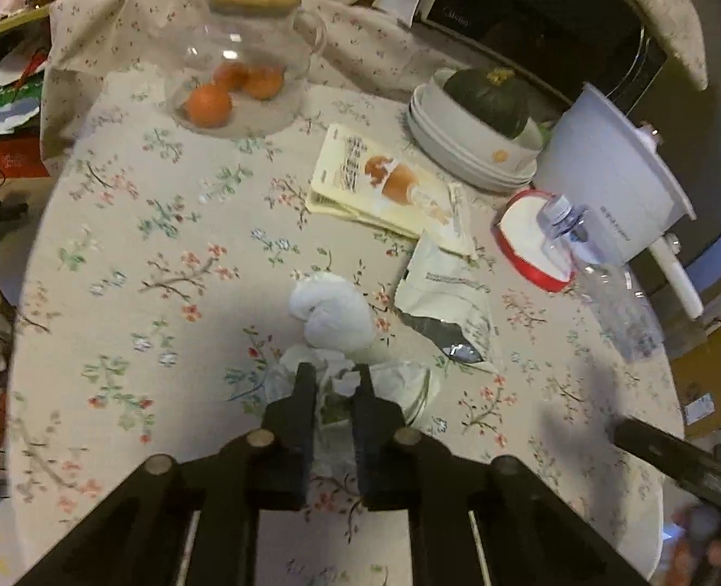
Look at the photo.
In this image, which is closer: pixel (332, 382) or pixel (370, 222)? Pixel (332, 382)
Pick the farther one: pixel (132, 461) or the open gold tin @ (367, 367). No open gold tin in view, so I can't say.
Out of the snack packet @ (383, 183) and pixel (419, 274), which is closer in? Pixel (419, 274)
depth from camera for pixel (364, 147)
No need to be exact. 10 inches
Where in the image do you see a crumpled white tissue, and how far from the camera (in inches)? (329, 318), 7 inches
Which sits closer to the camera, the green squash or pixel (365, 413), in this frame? Pixel (365, 413)
